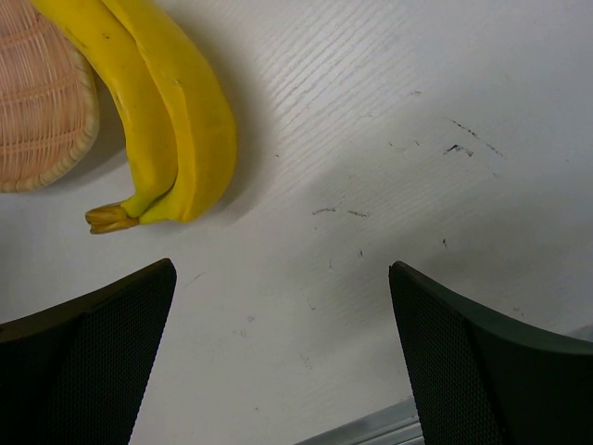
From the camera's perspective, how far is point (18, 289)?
346mm

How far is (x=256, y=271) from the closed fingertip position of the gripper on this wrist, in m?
0.115

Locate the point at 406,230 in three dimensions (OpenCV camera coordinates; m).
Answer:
(0.067, 0.001, 0.222)

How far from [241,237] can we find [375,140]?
113mm

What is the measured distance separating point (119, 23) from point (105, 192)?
146mm

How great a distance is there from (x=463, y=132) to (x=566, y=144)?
50 mm

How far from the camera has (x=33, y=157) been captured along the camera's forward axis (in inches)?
10.95

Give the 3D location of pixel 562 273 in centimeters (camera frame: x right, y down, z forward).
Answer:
(15.0, 2.6, 20.2)

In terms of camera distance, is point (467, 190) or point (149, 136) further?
point (467, 190)

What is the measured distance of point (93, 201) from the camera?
0.954 ft

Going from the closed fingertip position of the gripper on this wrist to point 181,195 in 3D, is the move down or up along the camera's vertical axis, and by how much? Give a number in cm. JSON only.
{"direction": "up", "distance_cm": 3.5}

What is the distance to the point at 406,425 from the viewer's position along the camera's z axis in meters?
0.265

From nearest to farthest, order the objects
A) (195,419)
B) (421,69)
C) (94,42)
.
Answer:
(94,42) < (421,69) < (195,419)

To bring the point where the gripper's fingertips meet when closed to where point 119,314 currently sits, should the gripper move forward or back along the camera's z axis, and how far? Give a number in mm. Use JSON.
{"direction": "back", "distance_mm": 44}

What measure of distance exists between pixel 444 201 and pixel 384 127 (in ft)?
0.183

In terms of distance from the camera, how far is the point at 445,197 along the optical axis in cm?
21.1

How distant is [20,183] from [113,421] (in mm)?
253

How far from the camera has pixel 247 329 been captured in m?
0.276

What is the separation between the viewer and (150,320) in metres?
0.127

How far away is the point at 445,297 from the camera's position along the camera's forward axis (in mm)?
104

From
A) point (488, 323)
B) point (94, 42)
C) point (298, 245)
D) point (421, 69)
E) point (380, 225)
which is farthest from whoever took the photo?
point (298, 245)

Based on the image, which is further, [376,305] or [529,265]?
[376,305]

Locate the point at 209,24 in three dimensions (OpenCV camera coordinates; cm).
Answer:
(-5.5, -12.8, 22.6)

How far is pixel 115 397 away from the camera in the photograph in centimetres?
10.3

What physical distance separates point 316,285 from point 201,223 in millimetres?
94

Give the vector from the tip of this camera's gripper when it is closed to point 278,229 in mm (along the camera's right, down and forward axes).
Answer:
(-6, -16, 99)
